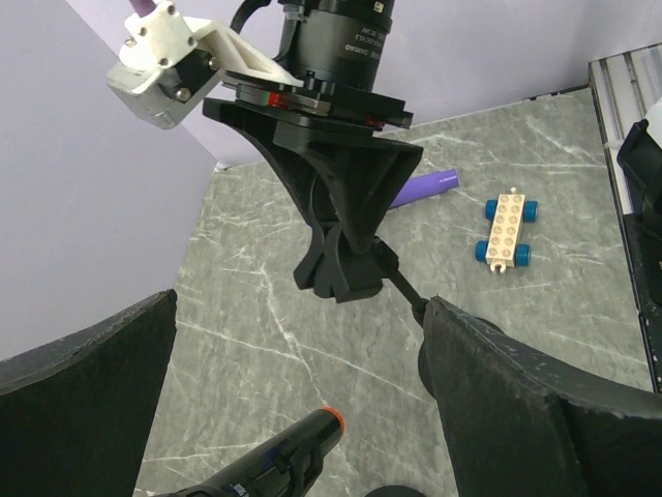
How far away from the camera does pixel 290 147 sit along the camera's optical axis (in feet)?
0.706

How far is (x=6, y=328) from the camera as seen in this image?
1.854 ft

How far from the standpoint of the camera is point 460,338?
11.2 cm

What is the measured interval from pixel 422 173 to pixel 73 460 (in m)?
0.667

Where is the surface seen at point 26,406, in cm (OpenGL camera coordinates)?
(-5.1, -2.6, -7.2)

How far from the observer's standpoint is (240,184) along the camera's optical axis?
0.891 metres

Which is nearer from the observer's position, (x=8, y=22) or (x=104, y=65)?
(x=8, y=22)

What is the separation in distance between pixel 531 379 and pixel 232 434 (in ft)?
1.997

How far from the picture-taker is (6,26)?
0.601 m

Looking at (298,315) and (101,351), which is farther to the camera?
(298,315)

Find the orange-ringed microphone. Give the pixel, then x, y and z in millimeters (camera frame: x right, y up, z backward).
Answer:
(293, 451), at (-24, -131, -285)

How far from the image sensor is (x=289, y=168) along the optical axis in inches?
11.38

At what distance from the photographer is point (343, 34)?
0.225 meters

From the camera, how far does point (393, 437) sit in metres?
0.523

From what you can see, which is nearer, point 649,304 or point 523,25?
point 649,304

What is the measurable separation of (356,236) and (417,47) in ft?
1.661

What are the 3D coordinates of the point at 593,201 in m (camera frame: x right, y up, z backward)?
(0.327, 0.059, -0.564)

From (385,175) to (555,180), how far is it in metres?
0.424
